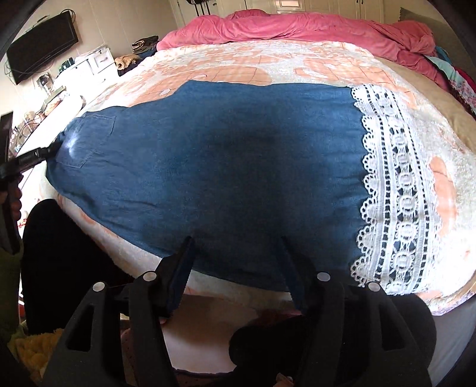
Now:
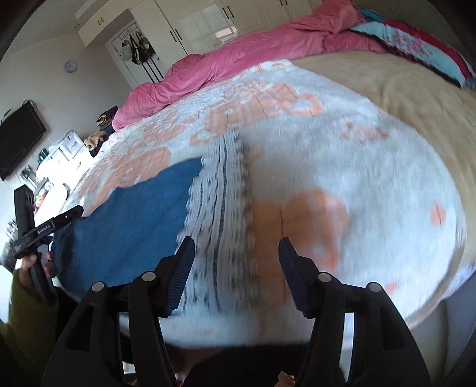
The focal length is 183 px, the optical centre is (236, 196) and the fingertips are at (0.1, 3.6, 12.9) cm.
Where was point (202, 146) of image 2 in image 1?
[315, 80]
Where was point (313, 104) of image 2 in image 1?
[410, 99]
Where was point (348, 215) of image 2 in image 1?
[454, 187]
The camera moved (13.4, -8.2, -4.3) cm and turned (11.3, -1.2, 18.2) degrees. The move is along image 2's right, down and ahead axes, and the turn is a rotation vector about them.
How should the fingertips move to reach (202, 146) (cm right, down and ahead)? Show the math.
Match in image 1: (315, 80)
Lens distortion: too large to triangulate
Depth by eye ≈ 30.3 cm
Right of the camera ≈ -5.9 cm
Down from the camera ≈ -8.5 cm
Offset = (right, down, depth) - fingertips = (-5.9, -8.5, 30.3) - (0.1, 3.6, 12.9) = (-6.0, -12.1, 17.4) cm
Between the fingers? no
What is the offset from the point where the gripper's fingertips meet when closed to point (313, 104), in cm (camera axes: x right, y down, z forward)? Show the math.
Match in image 1: (410, 99)
Lens distortion: too large to triangulate
Depth by eye ≈ 25.4 cm
Right of the camera ≈ 12.7 cm
Down from the camera ≈ -15.2 cm
Offset = (right, down, depth) - fingertips = (12.7, -15.2, 25.4) - (0.1, 3.6, 12.9) = (12.6, -18.8, 12.5) cm
Between the fingers? no
